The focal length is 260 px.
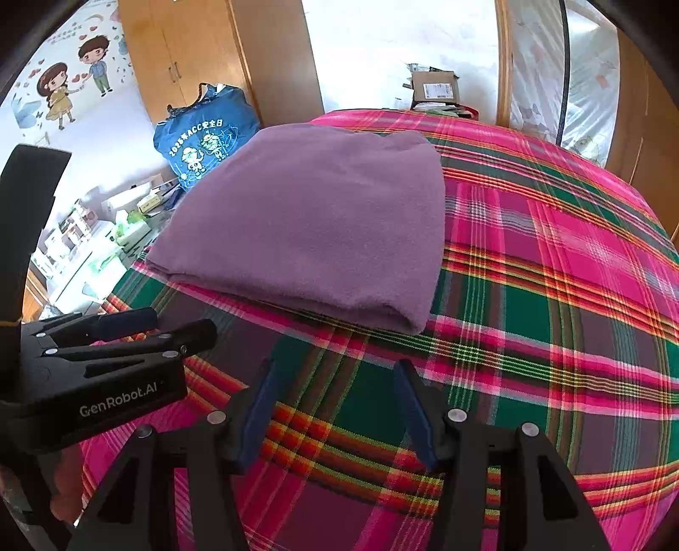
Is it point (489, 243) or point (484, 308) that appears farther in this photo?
point (489, 243)

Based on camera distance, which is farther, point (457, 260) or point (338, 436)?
point (457, 260)

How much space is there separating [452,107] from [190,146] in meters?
1.02

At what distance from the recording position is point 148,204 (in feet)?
1.94

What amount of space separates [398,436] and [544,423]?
0.08m

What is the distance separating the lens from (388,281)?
0.373 feet

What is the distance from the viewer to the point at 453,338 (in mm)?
132

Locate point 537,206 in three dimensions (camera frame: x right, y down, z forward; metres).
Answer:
(0.200, -0.092, 0.190)

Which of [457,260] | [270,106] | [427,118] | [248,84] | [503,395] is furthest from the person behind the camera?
[270,106]

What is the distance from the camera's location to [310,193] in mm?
158

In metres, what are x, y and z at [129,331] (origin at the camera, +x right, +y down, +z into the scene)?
(-0.149, 0.023, 0.143)

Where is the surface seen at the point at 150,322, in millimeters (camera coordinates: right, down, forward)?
(-144, 18, 163)

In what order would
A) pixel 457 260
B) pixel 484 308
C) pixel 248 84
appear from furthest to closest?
pixel 248 84 → pixel 457 260 → pixel 484 308

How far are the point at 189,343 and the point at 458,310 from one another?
0.505 feet

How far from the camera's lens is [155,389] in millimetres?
82

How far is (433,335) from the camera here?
0.443 feet

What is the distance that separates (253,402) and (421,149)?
0.22 metres

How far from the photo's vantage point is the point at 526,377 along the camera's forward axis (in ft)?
0.36

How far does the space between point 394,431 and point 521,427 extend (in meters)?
0.06

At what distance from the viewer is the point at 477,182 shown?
222 mm

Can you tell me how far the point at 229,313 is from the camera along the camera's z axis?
0.17m

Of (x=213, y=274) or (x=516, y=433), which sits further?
(x=213, y=274)

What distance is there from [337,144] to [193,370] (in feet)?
0.69
